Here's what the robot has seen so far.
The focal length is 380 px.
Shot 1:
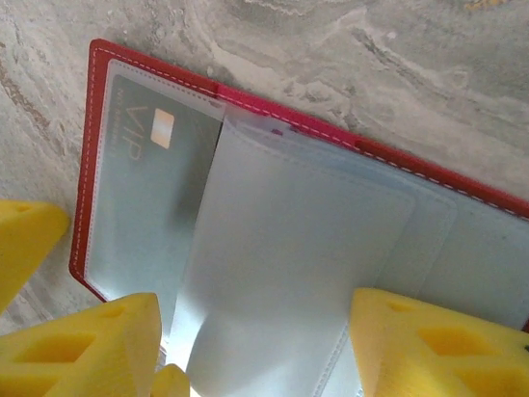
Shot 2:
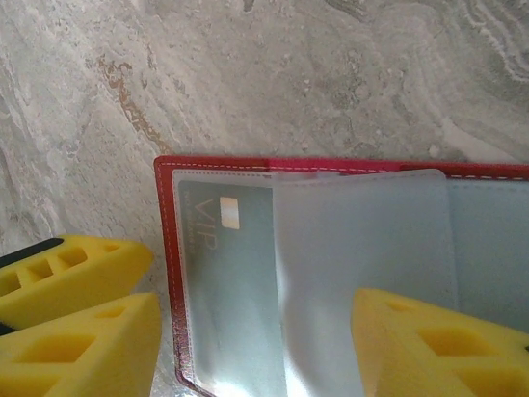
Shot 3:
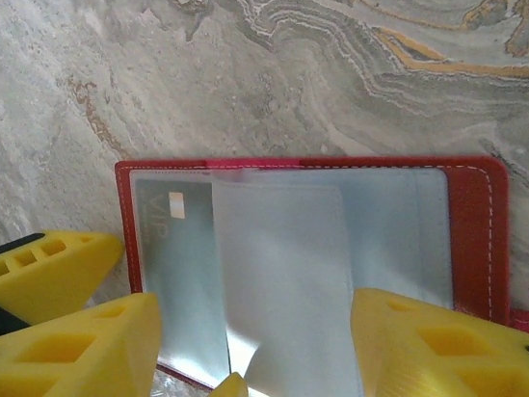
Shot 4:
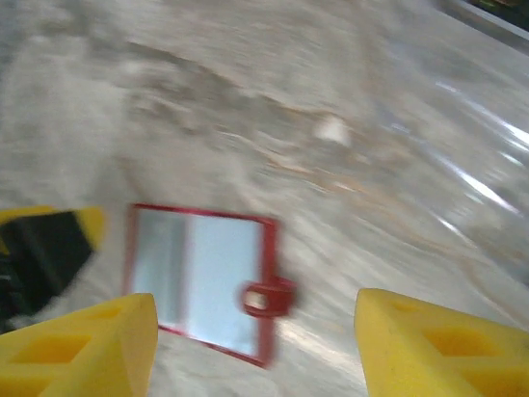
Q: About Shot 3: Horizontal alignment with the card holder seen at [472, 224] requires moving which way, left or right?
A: Right
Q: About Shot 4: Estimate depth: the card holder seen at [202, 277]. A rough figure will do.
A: 12 inches
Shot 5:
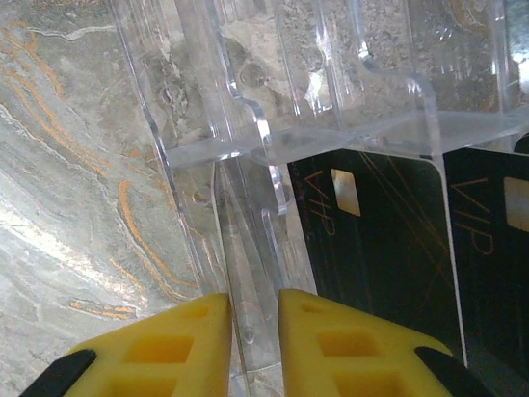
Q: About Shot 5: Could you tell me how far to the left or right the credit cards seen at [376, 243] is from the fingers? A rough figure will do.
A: Right by 1 inch
